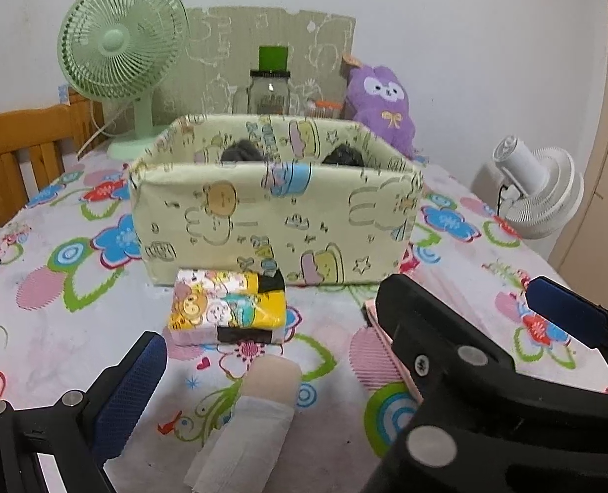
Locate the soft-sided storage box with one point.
(278, 220)

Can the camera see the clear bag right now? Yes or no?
No

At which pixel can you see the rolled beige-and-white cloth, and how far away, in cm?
(249, 433), 12.1 centimeters

